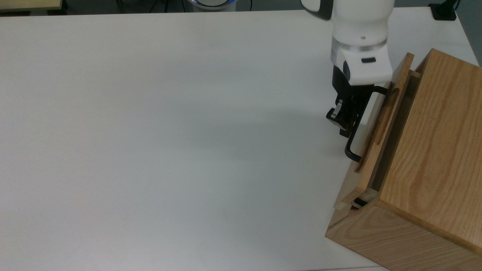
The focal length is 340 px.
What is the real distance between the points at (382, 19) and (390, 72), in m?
0.08
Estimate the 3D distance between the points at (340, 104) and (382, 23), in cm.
16.3
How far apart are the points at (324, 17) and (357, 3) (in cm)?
7.6
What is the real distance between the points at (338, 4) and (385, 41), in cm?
9.9
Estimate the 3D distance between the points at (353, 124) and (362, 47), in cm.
20.1
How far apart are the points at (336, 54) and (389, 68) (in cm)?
9.1
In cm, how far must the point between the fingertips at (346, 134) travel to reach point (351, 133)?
1.3
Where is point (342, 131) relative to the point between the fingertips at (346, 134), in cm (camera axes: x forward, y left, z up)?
-1.5, 1.3, 0.5
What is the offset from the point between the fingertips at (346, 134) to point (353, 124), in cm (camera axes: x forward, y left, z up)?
-2.5, -0.6, 1.9
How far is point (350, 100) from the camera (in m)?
0.62
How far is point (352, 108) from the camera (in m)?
0.64
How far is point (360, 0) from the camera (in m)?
0.48
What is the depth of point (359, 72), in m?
0.52
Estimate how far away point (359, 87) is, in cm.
58.8
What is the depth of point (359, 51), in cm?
53.5
